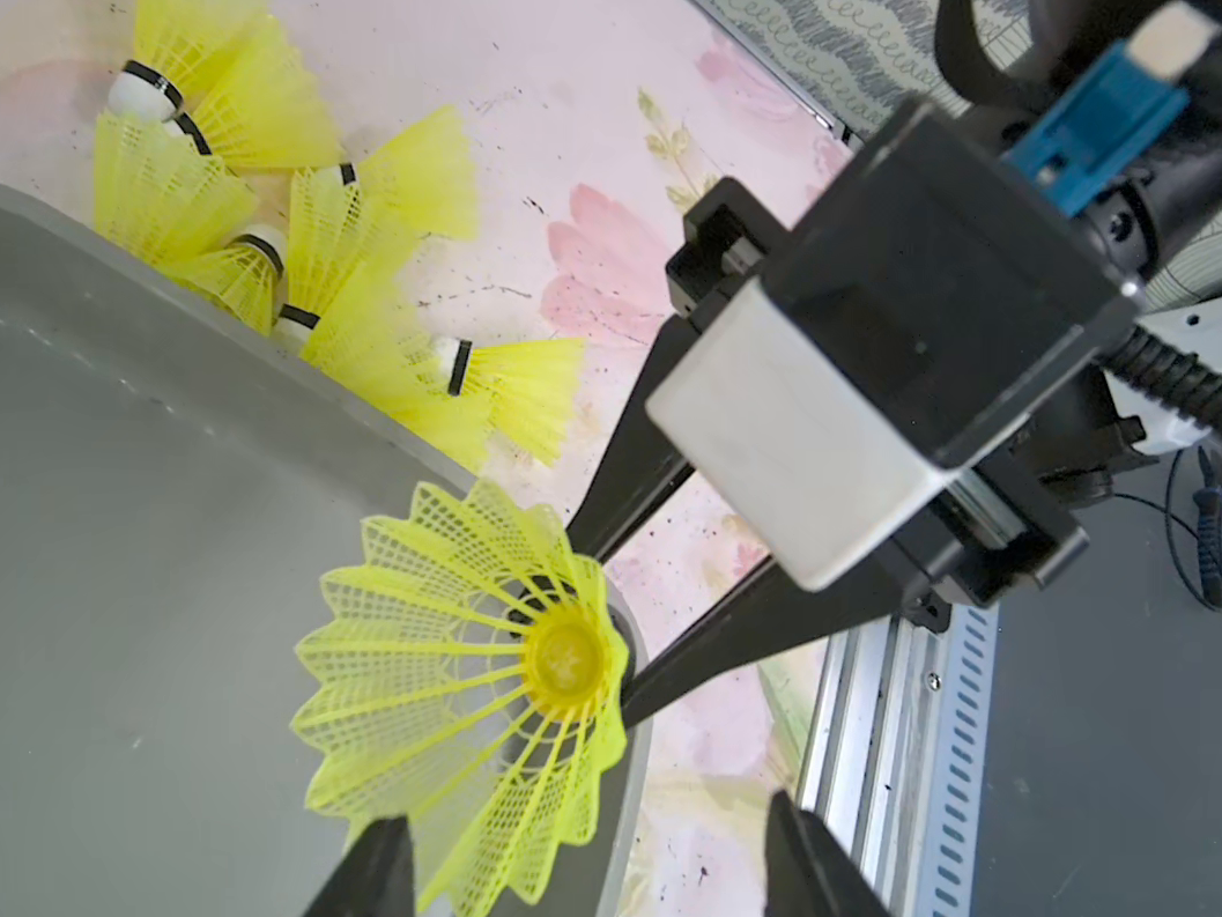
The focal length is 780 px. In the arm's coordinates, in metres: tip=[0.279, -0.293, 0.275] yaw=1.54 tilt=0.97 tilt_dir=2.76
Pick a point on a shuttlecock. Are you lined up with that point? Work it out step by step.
Shuttlecock: pixel (459, 716)
Going straight down, the gripper lands at: (300, 812)
Gap right in the image ≈ -0.001 m
Gap up in the image ≈ 0.020 m
Image right, in the arm's axes = (cos(yaw), sin(yaw)) = (cos(1.54), sin(1.54)) = (0.031, 1.000)
Image up, in the arm's axes = (-sin(yaw), cos(yaw)) = (-1.000, 0.031)
Move = gap right × image right + gap up × image up = -0.001 × (0.031, 1.000) + 0.020 × (-1.000, 0.031) = (-0.020, 0.000) m
New position = tip + move = (0.279, -0.293) + (-0.020, 0.000) = (0.259, -0.293) m
Length of the move = √((-0.020)² + 0.000²) = 0.02000 m
Lined up (within 0.02 m)? 0.02000 ≥ 0.02, so no
